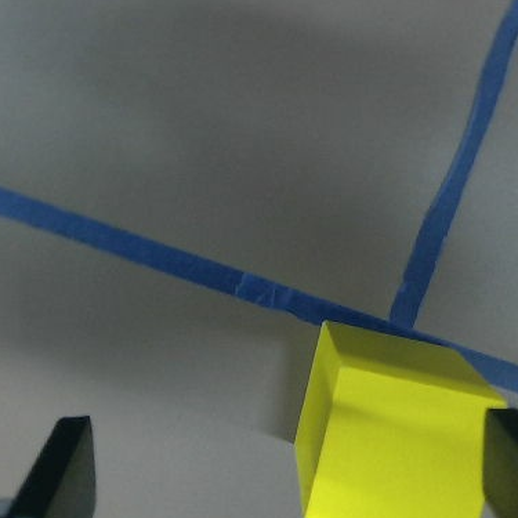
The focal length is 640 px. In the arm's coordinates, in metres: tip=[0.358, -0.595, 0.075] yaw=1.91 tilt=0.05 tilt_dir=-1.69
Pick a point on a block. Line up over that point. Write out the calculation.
Block: at (388, 439)
Going straight down, the gripper lands at: (278, 334)
Offset right in the picture ≈ 0.032 m
Offset up in the picture ≈ -0.017 m
Picture right, in the arm's axes = (cos(yaw), sin(yaw)) = (cos(1.91), sin(1.91)) = (-0.333, 0.943)
Picture up, in the arm's axes = (-sin(yaw), cos(yaw)) = (-0.943, -0.333)
Move = offset right · picture right + offset up · picture up = 0.032 · (-0.333, 0.943) + (-0.017) · (-0.943, -0.333) = (0.005, 0.036) m
Goal = tip + move = (0.358, -0.595) + (0.005, 0.036) = (0.363, -0.559) m
Length of the move = √(0.005² + 0.036²) = 0.036 m
Lined up already (within 0.02 m)? 0.036 ≥ 0.02, so no
